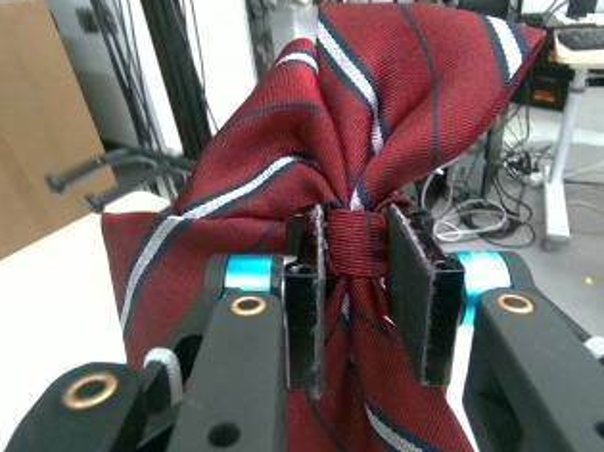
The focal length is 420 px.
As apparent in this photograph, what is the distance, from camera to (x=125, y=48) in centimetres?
120.1

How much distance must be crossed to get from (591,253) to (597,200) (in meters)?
0.37

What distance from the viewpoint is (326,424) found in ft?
0.40

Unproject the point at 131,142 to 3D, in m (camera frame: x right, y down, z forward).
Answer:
(-0.923, -0.453, 2.275)

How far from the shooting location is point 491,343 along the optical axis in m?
0.06

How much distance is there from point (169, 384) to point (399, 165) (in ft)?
0.27

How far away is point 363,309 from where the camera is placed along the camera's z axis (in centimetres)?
11.0

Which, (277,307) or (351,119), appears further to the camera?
(351,119)

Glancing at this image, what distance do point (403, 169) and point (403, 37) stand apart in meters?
0.04

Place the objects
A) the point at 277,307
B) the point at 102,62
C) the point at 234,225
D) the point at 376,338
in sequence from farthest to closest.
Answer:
the point at 102,62 > the point at 234,225 > the point at 376,338 > the point at 277,307

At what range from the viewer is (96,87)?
85.93 inches

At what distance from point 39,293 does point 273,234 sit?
44.6 centimetres

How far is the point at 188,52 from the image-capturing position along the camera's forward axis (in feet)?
4.00

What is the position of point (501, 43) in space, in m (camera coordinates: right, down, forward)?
(0.057, -0.052, 0.117)

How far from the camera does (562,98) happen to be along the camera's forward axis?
7.513 feet

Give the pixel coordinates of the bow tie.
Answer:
(365,110)

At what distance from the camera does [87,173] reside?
0.25 m

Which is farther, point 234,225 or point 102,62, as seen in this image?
point 102,62
